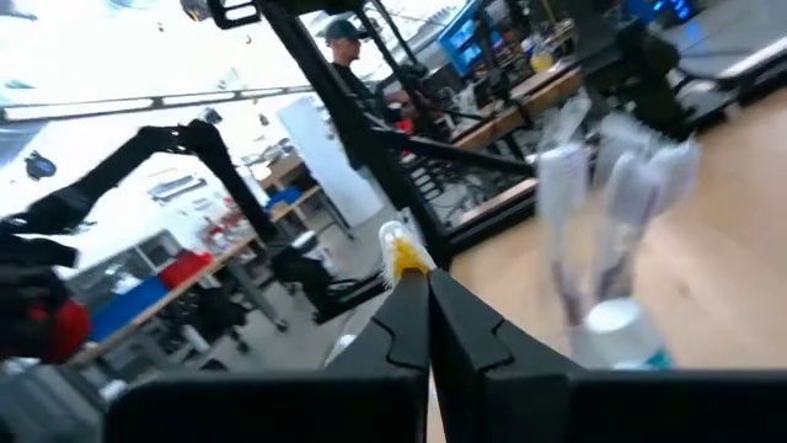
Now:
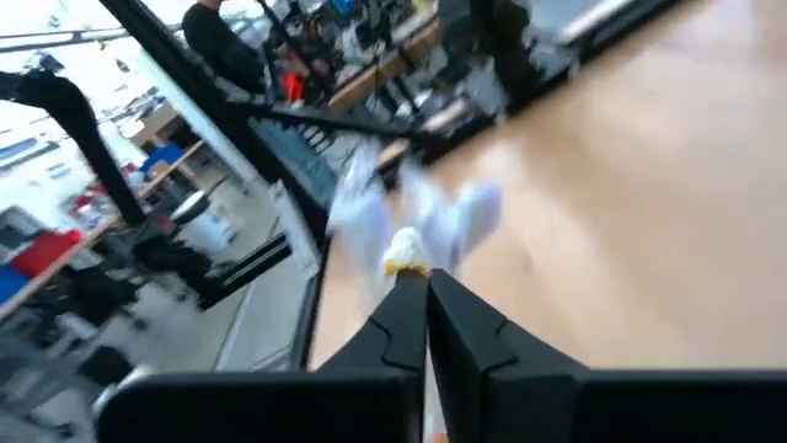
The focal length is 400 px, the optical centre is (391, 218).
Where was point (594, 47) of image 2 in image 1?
[756, 86]
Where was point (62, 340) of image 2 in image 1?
[182, 348]
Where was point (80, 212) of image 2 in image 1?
[213, 239]
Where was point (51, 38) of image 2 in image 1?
[218, 96]
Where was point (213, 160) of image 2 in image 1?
[325, 205]
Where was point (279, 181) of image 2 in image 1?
[406, 209]
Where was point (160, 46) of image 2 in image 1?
[326, 83]
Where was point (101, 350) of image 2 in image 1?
[211, 362]
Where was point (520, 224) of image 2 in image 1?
[672, 253]
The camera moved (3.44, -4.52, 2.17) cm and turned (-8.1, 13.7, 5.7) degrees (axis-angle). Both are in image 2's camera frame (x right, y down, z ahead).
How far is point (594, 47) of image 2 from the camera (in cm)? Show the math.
Match in image 1: (756, 86)
Lens distortion: small
With the camera's turn undone = (756, 86) rotated by (8.1, -13.7, -5.7) degrees = (610, 19)
Parallax in y = 19 - 47 = -28 px
Pixels from centre = 19 - 218 = -199 px
Depth = (focal length × move down - pixels from centre × move ahead) / parallax = (400 × (-4.52) - (-199) × 2.17) / (-28) = (-1808 - (-431.83)) / (-28) = -1376.17 / (-28) = 49.1 cm
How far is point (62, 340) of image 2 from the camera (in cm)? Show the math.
Match in image 1: (182, 348)
Lens distortion: small
With the camera's turn undone = (182, 348) rotated by (8.1, -13.7, -5.7) degrees = (67, 331)
Parallax in y = 331 - 340 = -9 px, too small to triangulate
Depth by eye ≈ 297.3 cm
